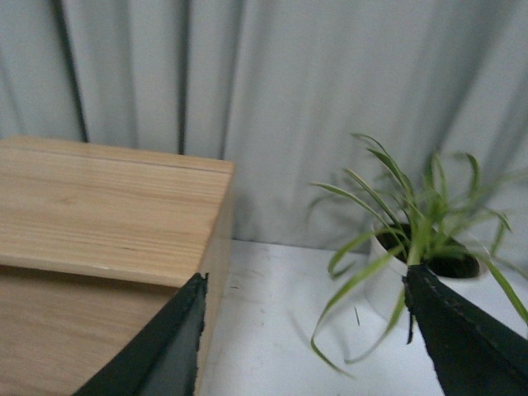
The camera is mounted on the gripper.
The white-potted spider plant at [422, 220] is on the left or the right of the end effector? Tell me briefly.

Right, as far as I can tell.

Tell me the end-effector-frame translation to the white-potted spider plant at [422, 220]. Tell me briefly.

Shift 0.221 m right, 0.191 m down and 0.322 m forward.

